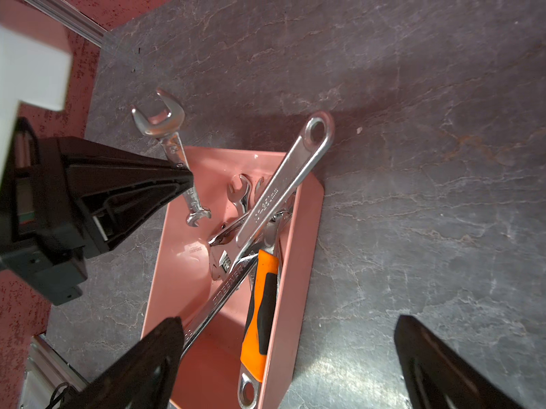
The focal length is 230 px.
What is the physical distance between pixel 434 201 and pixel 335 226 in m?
0.096

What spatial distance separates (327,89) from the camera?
0.905ft

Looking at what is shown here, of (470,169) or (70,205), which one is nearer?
(70,205)

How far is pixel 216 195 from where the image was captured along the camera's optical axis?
1.044ft

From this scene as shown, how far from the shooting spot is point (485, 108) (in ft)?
0.641

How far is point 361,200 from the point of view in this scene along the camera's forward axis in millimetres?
240

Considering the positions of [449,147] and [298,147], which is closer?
[298,147]

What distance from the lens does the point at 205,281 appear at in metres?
0.329

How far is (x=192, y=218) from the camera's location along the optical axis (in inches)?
10.06

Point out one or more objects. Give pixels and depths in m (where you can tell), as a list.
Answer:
- storage box [302,254]
- large adjustable wrench [281,188]: 0.195 m
- small open-end wrench [172,142]: 0.188 m

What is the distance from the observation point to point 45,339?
56.7 cm

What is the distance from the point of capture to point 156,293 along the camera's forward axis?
272mm

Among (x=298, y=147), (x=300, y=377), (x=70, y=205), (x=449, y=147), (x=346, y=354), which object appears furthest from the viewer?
(x=300, y=377)

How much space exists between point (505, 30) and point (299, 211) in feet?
0.792

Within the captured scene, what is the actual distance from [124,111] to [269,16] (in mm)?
367

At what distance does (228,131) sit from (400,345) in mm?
325

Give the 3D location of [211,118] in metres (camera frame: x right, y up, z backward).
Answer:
(-0.098, 0.128, -0.373)

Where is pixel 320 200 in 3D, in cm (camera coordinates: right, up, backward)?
(5.3, 0.5, -25.2)
